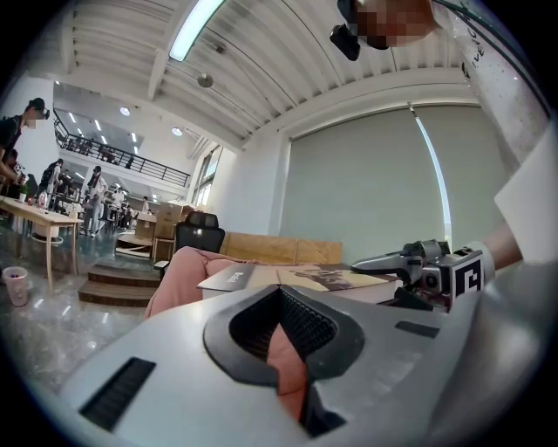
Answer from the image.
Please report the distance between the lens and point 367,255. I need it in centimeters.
101 centimeters, roughly.
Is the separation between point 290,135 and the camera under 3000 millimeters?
yep
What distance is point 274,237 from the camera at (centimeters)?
I'd estimate 142 centimeters.
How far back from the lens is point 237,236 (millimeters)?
Looks like 1818 millimeters.
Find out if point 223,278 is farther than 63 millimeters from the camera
yep
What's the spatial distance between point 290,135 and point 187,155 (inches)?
approx 209 inches
